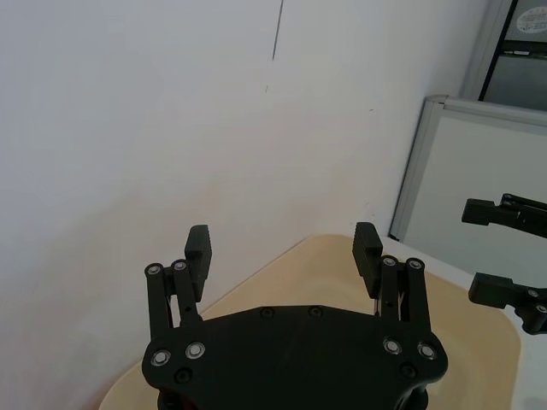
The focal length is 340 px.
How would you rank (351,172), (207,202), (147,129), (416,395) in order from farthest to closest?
(351,172), (207,202), (147,129), (416,395)

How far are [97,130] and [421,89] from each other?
0.585 metres

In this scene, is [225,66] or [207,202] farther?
[207,202]

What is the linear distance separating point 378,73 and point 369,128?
7.7 cm

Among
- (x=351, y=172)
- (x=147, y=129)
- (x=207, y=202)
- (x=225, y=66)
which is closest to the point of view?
(x=147, y=129)

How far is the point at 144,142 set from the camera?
21.9cm

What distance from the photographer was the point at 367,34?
39.5 centimetres

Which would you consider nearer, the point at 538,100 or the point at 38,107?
the point at 38,107

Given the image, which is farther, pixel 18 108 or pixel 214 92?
pixel 214 92

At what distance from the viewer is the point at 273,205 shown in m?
0.374

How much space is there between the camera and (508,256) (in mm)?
634

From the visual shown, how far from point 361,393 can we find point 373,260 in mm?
71

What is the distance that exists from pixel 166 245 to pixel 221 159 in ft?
0.274

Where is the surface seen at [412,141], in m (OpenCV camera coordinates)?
(0.280, -0.130, 0.671)

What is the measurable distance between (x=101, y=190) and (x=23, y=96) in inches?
2.56

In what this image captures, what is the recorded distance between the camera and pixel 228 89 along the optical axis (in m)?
0.261

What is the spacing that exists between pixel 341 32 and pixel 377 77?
126 mm

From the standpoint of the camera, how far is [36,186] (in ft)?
0.582

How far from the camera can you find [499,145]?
0.586 meters

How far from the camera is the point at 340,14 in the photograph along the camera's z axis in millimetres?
340

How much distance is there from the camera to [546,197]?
56.5 cm

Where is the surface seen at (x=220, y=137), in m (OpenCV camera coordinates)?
(-0.042, -0.055, 0.273)

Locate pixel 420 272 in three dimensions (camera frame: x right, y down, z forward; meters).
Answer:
(0.065, 0.029, 0.148)
